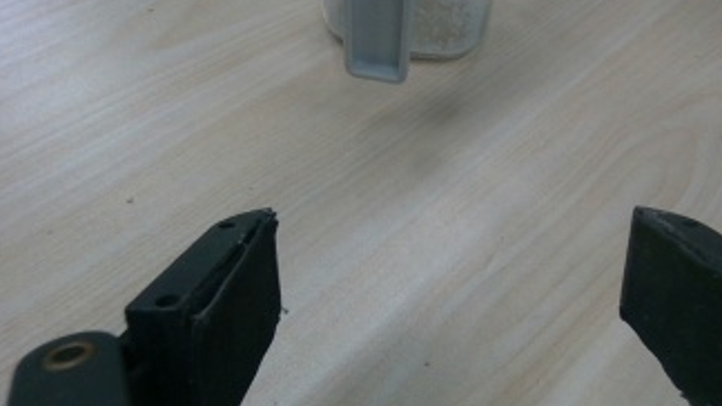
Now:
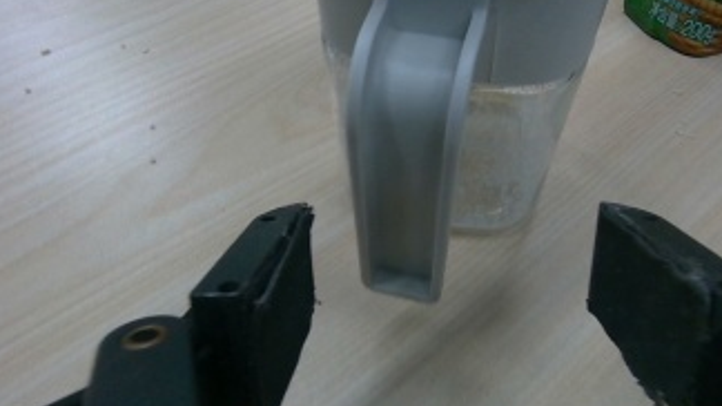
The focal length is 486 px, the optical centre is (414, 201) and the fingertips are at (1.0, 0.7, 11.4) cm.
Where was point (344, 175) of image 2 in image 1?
[322, 20]
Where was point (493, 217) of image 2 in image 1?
[446, 45]
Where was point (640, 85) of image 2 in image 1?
out of view
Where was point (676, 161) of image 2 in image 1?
[596, 15]
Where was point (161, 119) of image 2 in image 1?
out of view
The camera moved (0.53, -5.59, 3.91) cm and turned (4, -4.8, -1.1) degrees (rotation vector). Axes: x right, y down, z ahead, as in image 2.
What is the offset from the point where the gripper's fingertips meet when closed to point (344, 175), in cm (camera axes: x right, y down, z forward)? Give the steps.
Same point in image 1: (322, 20)
Lens distortion: small
Corrected for the turn = (322, 20) rotated by (-4, 4.8, 1.1) degrees = (368, 58)
Parallax in y = 58 - 175 = -117 px
Pixels from centre = 58 - 201 = -143 px
Depth = (focal length * move down - pixels from centre * move ahead) / parallax = (486 * (-5.59) - (-143) * 3.91) / (-117) = (-2716.74 - (-559.13)) / (-117) = -2157.61 / (-117) = 18.4 cm
Right of the camera = (x - centre x) * depth / focal length = (344 - 414) * 18.4 / 486 = -2.7 cm
Down from the camera = (y - centre y) * depth / focal length = (175 - 201) * 18.4 / 486 = -1.0 cm
From the fingertips = (right, down, depth) - fingertips = (-2.7, -1.0, 18.4) - (1.0, 0.7, 11.4) = (-3.7, -1.7, 7.0) cm
Is that point where the fingertips would close? no
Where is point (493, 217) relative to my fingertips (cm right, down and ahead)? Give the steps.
Same point in image 1: (446, 45)
Lens distortion: small
Corrected for the turn = (446, 45) rotated by (-4, 4.8, 1.1) degrees = (489, 81)
Parallax in y = 81 - 217 = -136 px
Pixels from centre = 81 - 201 = -120 px
Depth = (focal length * move down - pixels from centre * move ahead) / parallax = (486 * (-5.59) - (-120) * 3.91) / (-136) = (-2716.74 - (-469.2)) / (-136) = -2247.54 / (-136) = 16.5 cm
Right of the camera = (x - centre x) * depth / focal length = (493 - 414) * 16.5 / 486 = 2.7 cm
Down from the camera = (y - centre y) * depth / focal length = (217 - 201) * 16.5 / 486 = 0.5 cm
From the fingertips = (right, down, depth) - fingertips = (2.7, 0.5, 16.5) - (1.0, 0.7, 11.4) = (1.7, -0.2, 5.1) cm
Is that point where the fingertips would close? no
